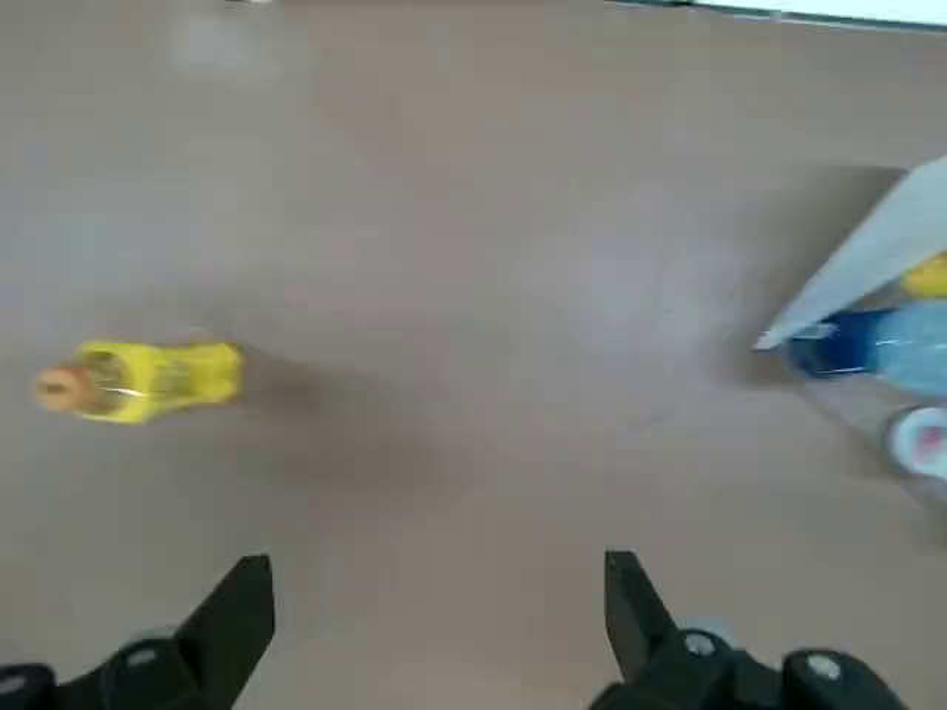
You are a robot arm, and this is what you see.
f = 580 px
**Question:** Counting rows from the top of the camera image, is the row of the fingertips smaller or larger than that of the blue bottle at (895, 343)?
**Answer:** The row number is larger for the fingertips.

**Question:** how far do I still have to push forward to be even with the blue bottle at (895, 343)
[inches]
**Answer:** 10.4 in.

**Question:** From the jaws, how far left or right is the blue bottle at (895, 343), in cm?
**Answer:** That's 31.4 cm right.

